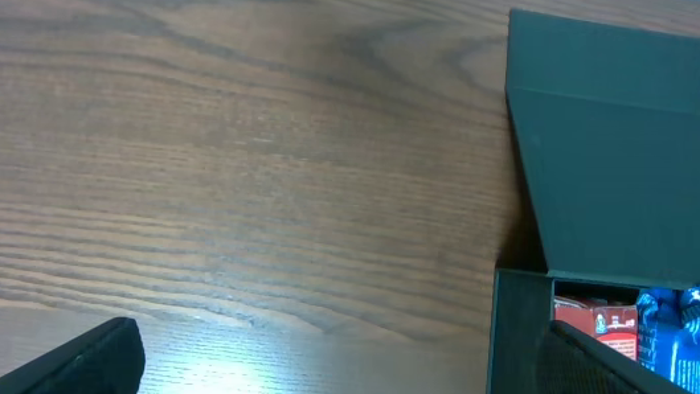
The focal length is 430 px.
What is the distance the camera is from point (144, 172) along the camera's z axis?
0.352 m

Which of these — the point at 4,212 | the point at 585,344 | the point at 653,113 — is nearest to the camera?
the point at 585,344

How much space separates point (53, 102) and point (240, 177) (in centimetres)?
16.8

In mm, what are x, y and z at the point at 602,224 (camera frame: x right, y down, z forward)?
(192, 21, 332)

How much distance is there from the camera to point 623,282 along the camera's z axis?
30.7 centimetres

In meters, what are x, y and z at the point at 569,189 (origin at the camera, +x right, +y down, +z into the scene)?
(0.174, -0.006, 0.346)

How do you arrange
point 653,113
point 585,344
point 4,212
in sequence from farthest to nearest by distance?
1. point 653,113
2. point 4,212
3. point 585,344

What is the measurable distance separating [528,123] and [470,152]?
55 millimetres

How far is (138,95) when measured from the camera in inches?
14.06

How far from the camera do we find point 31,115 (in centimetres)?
34.4

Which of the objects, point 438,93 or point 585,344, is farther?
point 438,93

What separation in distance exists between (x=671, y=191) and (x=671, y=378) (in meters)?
0.152

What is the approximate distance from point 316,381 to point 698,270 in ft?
0.990

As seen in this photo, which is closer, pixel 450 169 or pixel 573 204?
pixel 573 204

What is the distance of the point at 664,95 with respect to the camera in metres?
0.419

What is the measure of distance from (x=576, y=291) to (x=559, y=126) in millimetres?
145

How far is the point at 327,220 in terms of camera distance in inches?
14.51

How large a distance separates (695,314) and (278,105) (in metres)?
0.349

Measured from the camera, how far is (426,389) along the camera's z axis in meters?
0.367

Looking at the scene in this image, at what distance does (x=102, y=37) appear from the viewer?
0.358m

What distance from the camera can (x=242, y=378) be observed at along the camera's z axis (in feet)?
1.142

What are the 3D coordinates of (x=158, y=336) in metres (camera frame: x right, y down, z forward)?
(-0.155, 0.113, 0.342)
